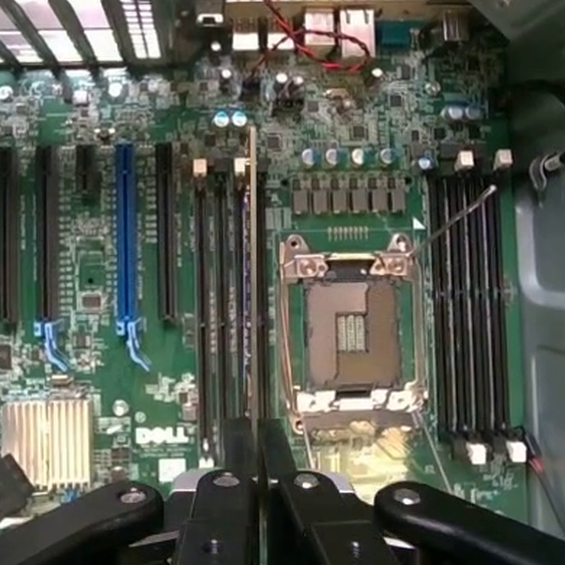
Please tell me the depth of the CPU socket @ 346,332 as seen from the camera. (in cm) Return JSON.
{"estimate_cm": 29.9}
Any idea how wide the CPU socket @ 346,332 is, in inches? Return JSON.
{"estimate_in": 3.0}
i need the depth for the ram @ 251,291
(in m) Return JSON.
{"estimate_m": 0.294}
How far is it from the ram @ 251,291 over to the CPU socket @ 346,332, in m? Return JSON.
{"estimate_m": 0.056}
